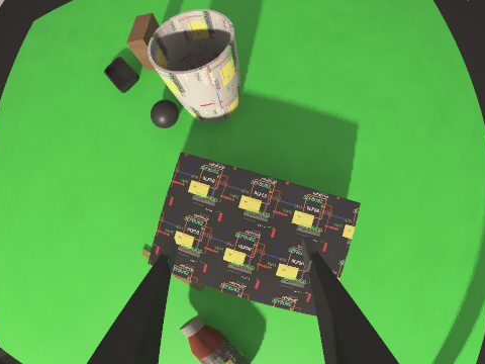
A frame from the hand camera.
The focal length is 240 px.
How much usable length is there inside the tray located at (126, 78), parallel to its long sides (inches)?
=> approx. 2.6 inches
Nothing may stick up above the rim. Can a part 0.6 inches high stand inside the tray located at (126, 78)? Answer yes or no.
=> no
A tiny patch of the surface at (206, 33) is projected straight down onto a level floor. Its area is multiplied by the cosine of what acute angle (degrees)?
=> approx. 89 degrees
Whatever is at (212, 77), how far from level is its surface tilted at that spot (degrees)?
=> approx. 90 degrees
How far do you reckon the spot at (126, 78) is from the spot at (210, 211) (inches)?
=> approx. 10.7 inches
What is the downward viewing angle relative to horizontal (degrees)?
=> approx. 80 degrees
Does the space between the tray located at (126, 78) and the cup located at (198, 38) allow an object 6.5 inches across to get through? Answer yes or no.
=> no
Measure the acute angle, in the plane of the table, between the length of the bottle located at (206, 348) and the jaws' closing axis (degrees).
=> approx. 53 degrees
